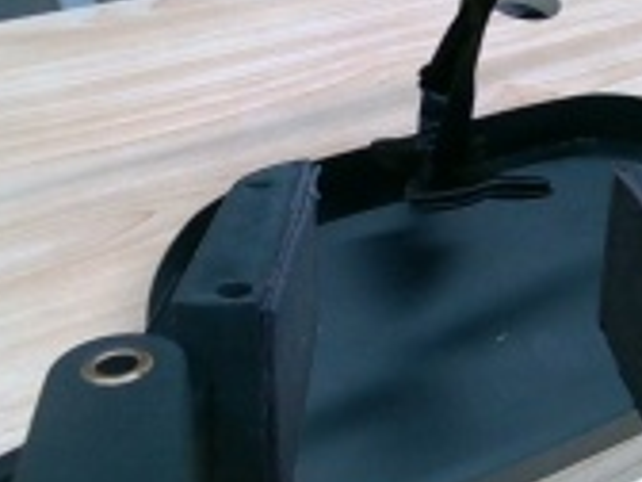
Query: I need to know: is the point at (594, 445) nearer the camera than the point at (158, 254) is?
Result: yes
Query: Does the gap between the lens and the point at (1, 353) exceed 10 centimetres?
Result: yes
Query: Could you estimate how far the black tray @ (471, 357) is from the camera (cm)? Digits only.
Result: 32.7
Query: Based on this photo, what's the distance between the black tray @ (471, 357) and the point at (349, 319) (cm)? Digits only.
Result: 5.1
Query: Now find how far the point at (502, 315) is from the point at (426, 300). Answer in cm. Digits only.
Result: 3.2
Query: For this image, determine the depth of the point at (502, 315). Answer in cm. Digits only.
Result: 34.1
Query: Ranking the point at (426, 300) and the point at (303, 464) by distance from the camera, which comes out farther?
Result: point at (426, 300)
